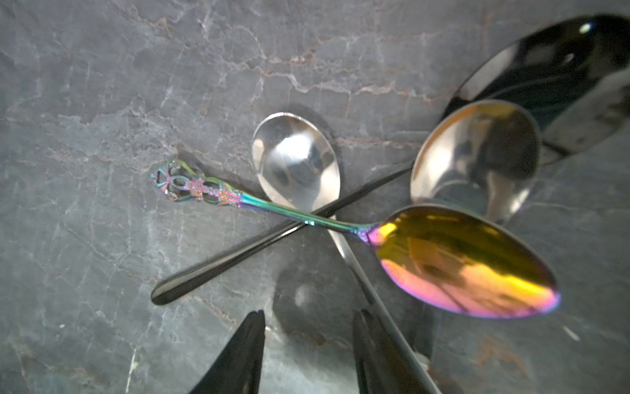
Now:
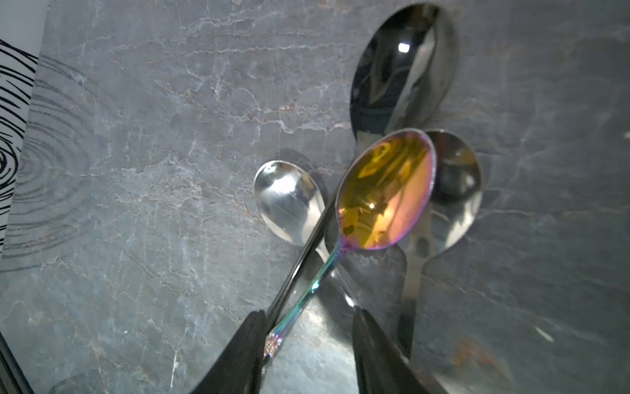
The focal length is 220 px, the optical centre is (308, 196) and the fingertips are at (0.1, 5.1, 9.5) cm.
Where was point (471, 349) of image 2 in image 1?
[494, 348]
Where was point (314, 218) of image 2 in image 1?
[327, 190]
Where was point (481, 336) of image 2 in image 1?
[507, 334]
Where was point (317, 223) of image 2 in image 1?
[332, 201]
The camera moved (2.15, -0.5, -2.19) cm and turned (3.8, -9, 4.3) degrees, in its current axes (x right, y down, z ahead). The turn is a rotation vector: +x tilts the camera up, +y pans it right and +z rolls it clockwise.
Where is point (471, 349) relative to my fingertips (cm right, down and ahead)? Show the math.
Match in image 1: (494, 348)
Lens distortion: small
Without the rotation = (494, 348) rotated by (-3.8, 9, -4.3) degrees = (592, 382)
Parallax in x = 592 - 471 = 121 px
Pixels from centre = 592 - 308 = 284 px
Depth = (focal length * move right - pixels from centre * move ahead) / parallax = (220 * 2.15 - 284 * (-2.19)) / 121 = (473 - (-621.96)) / 121 = 1094.96 / 121 = 9.0 cm
Right of the camera: about 6.6 cm
Down from the camera: about 5.8 cm
From the fingertips = (right, down, depth) - fingertips = (6.6, 5.8, 9.0) - (0.1, 5.1, 9.5) = (6.5, 0.7, -0.5) cm
Between the fingers? no
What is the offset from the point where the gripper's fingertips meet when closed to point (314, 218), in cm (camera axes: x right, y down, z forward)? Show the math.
Match in image 1: (327, 190)
Lens distortion: small
Without the rotation = (327, 190) rotated by (-3.8, 9, -4.3) degrees = (363, 202)
Parallax in x = 363 - 314 = 49 px
Pixels from centre = 363 - 308 = 55 px
Depth = (focal length * move right - pixels from centre * move ahead) / parallax = (220 * 2.15 - 55 * (-2.19)) / 49 = (473 - (-120.45)) / 49 = 593.45 / 49 = 12.1 cm
Right of the camera = (x - centre x) * depth / focal length = (314 - 308) * 12.1 / 220 = 0.3 cm
Down from the camera = (y - centre y) * depth / focal length = (218 - 196) * 12.1 / 220 = 1.2 cm
From the fingertips = (right, down, depth) - fingertips = (0.3, 1.2, 12.1) - (0.1, 5.1, 9.5) = (0.2, -3.9, 2.6) cm
Between the fingers? no
